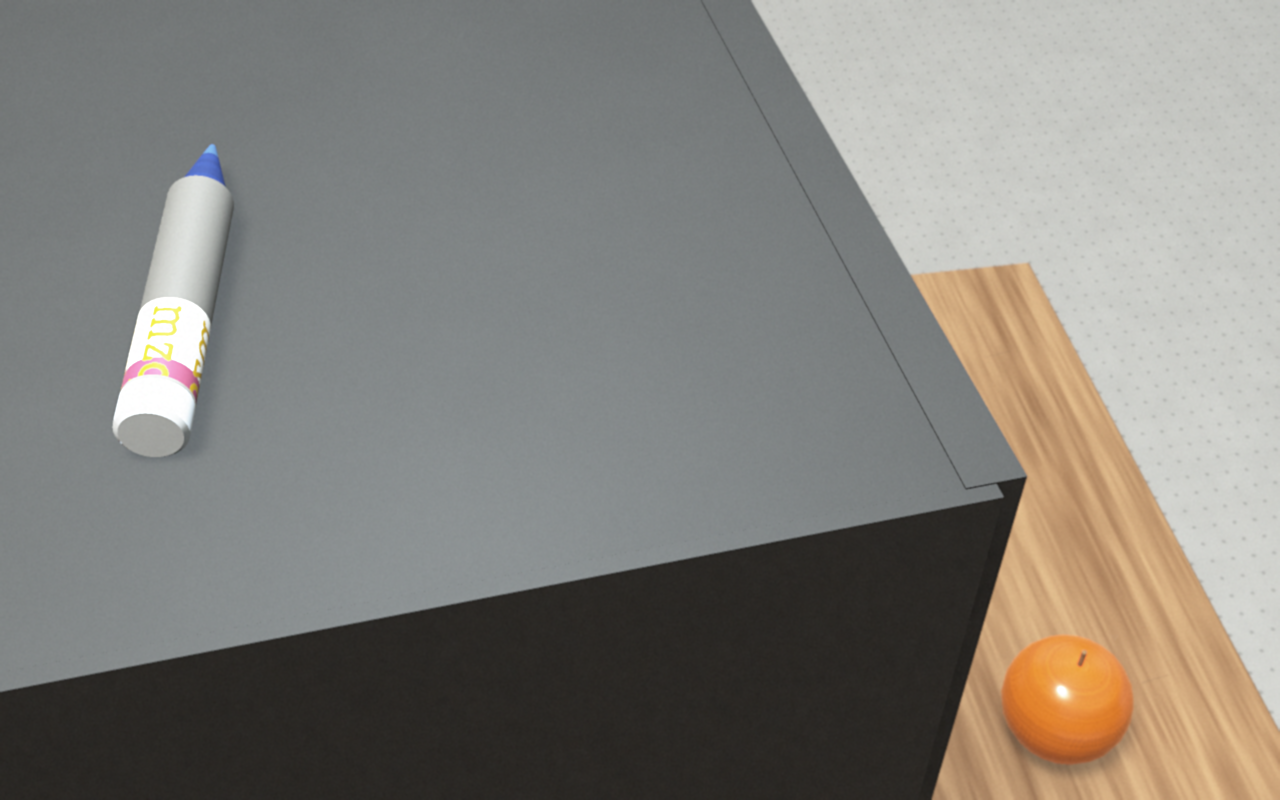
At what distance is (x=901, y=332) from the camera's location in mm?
345

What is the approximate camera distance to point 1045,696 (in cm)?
77.1

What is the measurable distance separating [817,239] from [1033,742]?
481mm

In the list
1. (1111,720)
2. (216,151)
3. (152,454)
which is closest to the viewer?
(152,454)

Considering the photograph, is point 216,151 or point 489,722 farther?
point 216,151

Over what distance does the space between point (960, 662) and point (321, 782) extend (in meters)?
0.14

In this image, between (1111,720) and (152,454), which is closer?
(152,454)

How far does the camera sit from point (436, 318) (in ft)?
1.13

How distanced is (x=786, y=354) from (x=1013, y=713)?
0.49m

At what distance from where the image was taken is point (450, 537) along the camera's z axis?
0.30 meters

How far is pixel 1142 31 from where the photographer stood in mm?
2997

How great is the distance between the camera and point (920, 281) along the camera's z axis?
1.05 m

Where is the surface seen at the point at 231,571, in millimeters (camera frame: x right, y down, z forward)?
(-74, 31, 296)

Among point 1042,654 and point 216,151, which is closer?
point 216,151

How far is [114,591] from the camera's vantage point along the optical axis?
292mm

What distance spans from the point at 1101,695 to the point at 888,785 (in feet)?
1.37

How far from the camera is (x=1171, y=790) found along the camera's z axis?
79.4cm

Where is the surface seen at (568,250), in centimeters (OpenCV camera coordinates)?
(-1.6, -3.3, 36.1)

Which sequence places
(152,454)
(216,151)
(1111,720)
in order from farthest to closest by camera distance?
(1111,720) → (216,151) → (152,454)

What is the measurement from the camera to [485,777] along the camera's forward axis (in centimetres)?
33.5

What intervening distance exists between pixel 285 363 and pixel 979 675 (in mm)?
580

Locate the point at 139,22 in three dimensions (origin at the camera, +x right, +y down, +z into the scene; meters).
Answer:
(-0.128, -0.096, 0.419)
